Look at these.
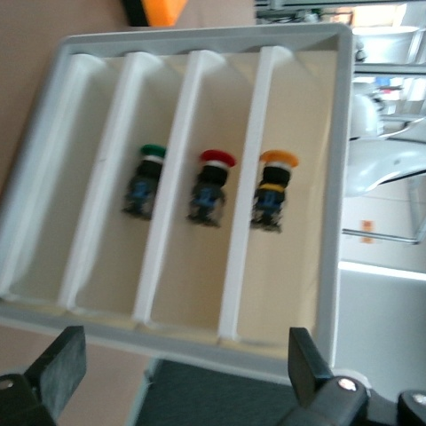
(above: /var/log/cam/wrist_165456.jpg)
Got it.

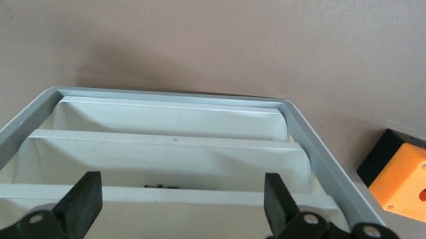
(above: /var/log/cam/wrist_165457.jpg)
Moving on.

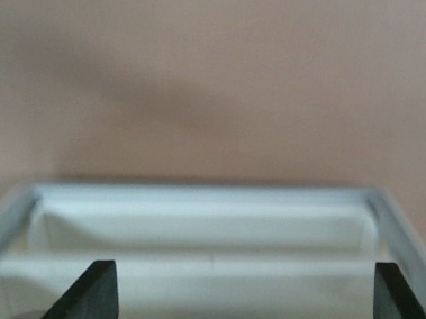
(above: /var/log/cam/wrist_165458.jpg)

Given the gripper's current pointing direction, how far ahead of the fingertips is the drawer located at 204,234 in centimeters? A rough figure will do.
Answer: 17
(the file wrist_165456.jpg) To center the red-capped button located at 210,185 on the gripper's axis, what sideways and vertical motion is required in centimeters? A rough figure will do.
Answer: right 1, then up 8
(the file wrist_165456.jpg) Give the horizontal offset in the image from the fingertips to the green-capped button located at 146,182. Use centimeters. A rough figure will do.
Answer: left 6
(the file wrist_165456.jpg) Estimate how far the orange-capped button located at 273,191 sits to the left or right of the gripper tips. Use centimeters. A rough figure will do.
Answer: right 7
